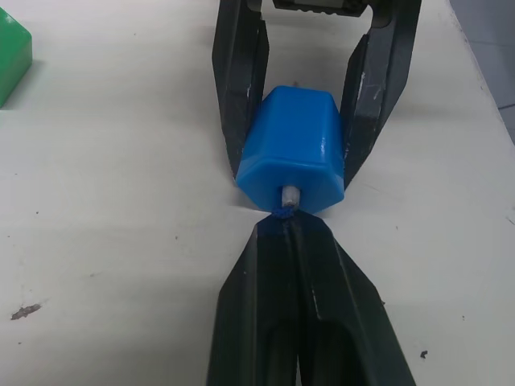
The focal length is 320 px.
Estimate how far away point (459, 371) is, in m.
0.08
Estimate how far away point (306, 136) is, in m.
0.09
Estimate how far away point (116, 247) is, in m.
0.10
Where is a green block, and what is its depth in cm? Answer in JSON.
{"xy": [14, 38], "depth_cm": 11.9}
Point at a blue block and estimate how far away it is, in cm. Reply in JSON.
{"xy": [294, 144], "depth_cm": 8.7}
